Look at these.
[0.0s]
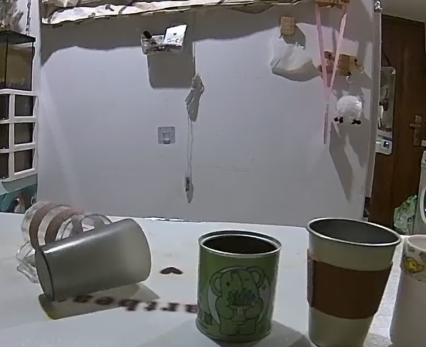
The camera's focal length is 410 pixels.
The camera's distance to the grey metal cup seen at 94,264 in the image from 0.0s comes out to 0.40 metres.
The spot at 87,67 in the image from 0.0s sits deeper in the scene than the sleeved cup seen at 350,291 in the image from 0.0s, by 1.00 metres.
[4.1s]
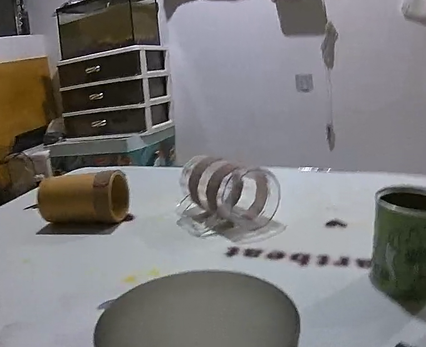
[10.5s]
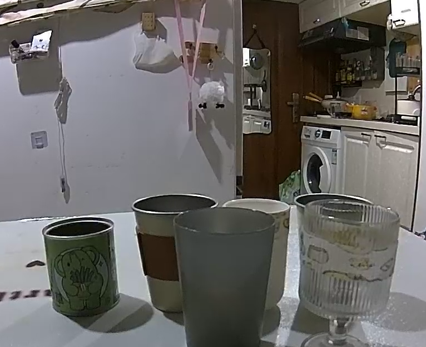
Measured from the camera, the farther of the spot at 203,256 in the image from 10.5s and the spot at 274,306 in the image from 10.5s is the spot at 274,306 in the image from 10.5s.
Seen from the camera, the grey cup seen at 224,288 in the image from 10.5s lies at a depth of 0.27 metres.
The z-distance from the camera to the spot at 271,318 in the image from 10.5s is 0.37 metres.
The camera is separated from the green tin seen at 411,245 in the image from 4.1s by 0.31 metres.
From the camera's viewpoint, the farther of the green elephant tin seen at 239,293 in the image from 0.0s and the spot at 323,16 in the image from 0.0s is the spot at 323,16 in the image from 0.0s.
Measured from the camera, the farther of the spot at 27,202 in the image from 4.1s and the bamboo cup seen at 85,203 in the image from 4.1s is the spot at 27,202 in the image from 4.1s.
